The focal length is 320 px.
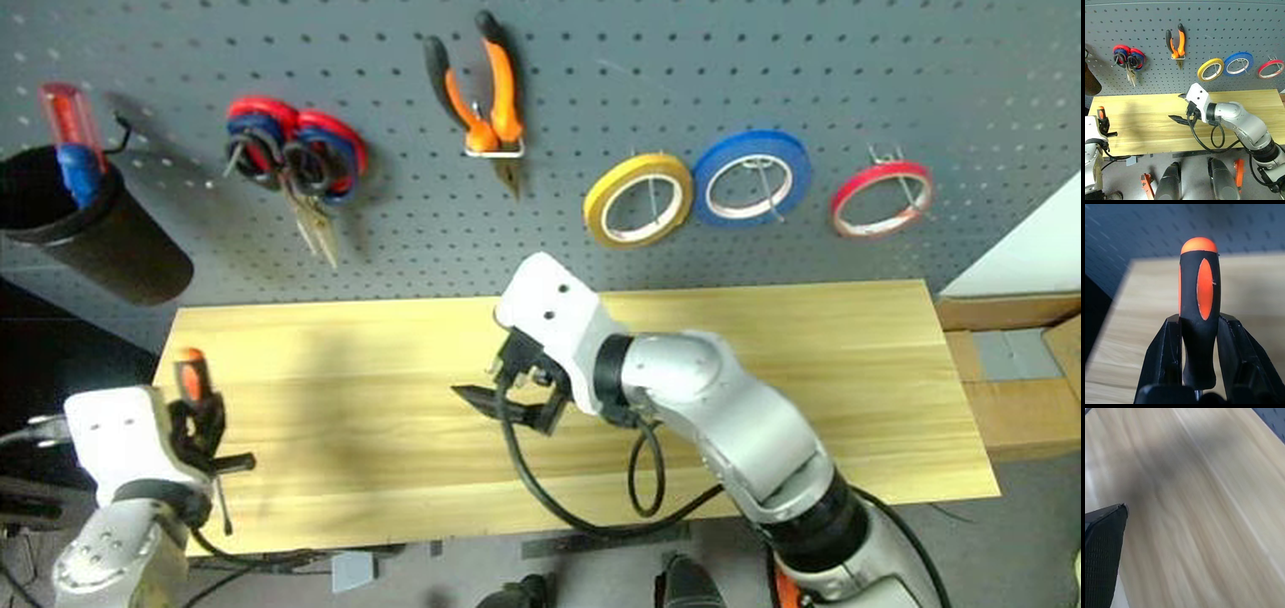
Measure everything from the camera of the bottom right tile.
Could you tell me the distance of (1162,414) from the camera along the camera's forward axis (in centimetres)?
44.9

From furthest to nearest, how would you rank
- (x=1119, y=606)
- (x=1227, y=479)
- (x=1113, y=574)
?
1. (x=1227, y=479)
2. (x=1119, y=606)
3. (x=1113, y=574)

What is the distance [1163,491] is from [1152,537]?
0.199 ft

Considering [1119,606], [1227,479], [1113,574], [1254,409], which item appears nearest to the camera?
[1113,574]

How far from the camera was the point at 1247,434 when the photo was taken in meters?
0.400

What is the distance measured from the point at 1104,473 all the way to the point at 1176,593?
179 mm

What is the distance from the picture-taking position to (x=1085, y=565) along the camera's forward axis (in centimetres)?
7.5

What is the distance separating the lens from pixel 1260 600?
27.7cm

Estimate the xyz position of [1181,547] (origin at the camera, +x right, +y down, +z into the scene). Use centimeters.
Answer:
(-0.2, 3.9, 31.7)

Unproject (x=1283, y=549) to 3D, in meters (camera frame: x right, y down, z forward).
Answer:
(0.095, 0.040, 0.300)

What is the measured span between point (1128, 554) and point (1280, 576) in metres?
0.146

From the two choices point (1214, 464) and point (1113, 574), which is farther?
point (1214, 464)

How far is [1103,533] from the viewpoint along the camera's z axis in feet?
0.284

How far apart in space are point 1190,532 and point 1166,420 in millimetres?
188

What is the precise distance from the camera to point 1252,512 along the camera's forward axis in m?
0.330

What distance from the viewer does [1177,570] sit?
0.304 metres

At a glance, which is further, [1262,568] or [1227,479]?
[1227,479]

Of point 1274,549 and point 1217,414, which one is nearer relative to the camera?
point 1274,549

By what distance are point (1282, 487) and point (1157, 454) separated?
15.8cm

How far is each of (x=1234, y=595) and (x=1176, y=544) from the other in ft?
0.247

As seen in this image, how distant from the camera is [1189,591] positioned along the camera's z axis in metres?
0.290

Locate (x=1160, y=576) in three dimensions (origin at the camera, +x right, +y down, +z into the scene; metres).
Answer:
(-0.021, 0.063, 0.303)

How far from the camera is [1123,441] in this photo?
42.2 centimetres
